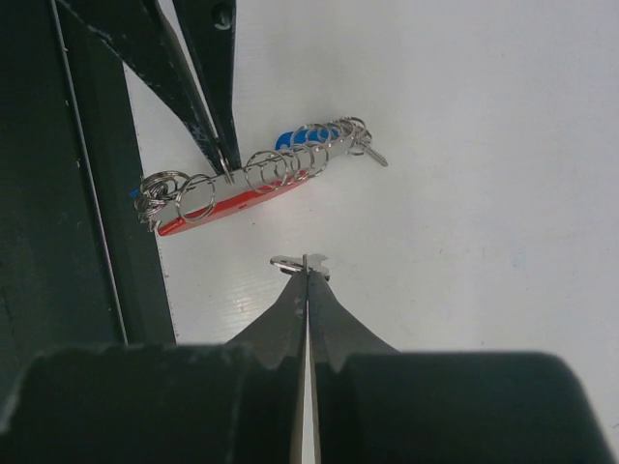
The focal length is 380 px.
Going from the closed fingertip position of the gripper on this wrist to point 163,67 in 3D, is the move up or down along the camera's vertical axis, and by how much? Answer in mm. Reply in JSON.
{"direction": "up", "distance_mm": 75}

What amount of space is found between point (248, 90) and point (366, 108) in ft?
0.305

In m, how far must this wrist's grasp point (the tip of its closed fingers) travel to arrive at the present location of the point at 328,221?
0.155

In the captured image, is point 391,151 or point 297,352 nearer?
point 297,352

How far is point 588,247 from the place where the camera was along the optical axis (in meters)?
0.367

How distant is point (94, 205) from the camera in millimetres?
258

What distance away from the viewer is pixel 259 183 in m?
0.190

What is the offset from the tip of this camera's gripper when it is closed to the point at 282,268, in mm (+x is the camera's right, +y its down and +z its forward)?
(-20, 7, 145)

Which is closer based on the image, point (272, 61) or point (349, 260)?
point (272, 61)

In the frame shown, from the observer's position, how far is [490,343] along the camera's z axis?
349 millimetres

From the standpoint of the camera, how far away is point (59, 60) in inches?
9.67

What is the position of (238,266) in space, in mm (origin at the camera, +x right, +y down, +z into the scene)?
(-55, 22, 287)

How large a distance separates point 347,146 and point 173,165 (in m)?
0.128

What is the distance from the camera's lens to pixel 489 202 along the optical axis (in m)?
0.335

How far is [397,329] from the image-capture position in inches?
12.78

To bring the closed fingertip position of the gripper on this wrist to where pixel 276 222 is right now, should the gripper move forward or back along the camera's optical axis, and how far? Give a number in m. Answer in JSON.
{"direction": "forward", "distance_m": 0.141}

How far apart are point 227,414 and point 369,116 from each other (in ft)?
0.975

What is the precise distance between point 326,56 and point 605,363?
411 millimetres

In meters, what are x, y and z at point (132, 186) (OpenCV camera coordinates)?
(-0.125, -0.036, 0.264)

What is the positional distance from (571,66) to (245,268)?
1.135ft

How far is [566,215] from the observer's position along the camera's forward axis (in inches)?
14.05

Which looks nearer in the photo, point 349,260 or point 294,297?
point 294,297

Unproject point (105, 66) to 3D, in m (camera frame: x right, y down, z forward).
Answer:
(-0.139, -0.116, 0.254)

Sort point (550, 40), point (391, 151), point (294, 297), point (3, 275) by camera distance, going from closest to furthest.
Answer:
point (294, 297) < point (3, 275) < point (391, 151) < point (550, 40)

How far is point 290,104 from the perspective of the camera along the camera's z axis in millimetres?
285

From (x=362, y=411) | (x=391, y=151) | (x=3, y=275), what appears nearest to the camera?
(x=362, y=411)

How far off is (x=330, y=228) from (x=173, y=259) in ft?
0.397
